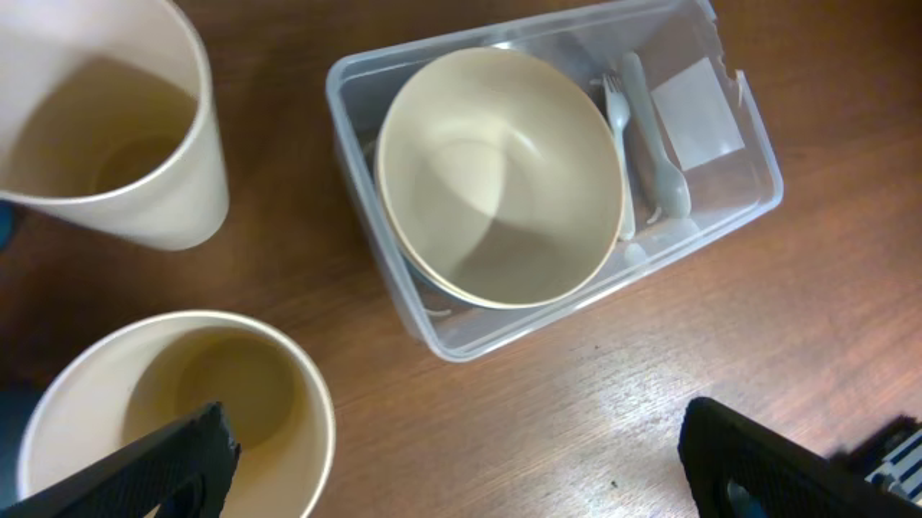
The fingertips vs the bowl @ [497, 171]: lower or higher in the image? lower
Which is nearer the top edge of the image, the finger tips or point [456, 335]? point [456, 335]
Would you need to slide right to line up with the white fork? yes
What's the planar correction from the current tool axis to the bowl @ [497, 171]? right: 2.8 centimetres, then down: 2.6 centimetres
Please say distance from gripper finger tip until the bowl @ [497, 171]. 28.7 centimetres
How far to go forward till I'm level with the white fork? 38.3 centimetres
